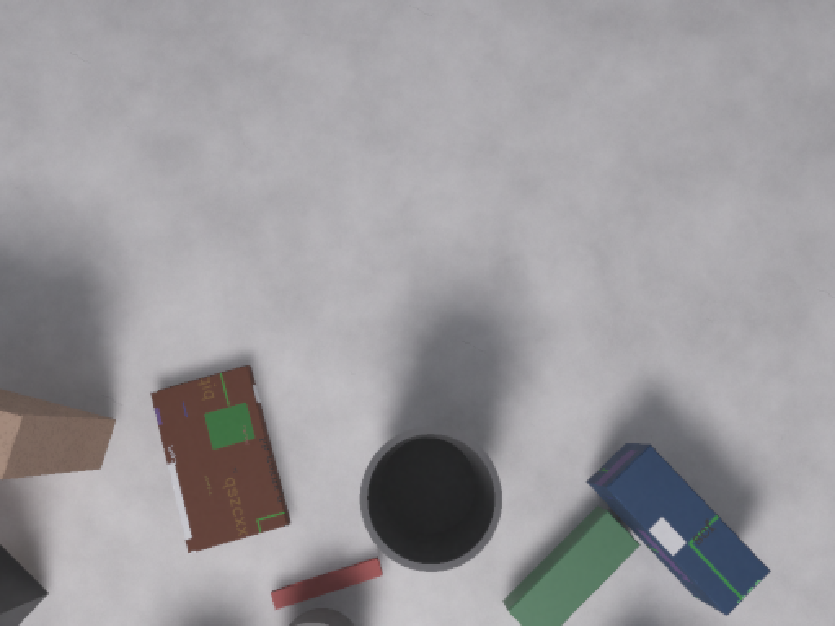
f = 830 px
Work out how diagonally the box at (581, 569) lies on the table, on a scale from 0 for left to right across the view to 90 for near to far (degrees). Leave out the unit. 44
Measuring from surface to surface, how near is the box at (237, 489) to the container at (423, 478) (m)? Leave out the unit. 0.054
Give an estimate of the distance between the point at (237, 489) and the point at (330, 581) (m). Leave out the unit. 0.078
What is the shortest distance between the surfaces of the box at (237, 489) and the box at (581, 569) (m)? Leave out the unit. 0.136
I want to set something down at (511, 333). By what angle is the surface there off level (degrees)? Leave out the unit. 0
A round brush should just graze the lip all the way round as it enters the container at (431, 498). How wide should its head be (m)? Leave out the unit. 0.062
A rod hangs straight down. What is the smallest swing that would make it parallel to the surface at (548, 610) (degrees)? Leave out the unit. 90
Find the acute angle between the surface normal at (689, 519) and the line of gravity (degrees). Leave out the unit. 0
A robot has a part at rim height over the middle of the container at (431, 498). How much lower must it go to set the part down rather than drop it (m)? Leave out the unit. 0.106
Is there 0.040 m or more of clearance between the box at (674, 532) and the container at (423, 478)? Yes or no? Yes
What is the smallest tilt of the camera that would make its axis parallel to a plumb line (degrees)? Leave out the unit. 8
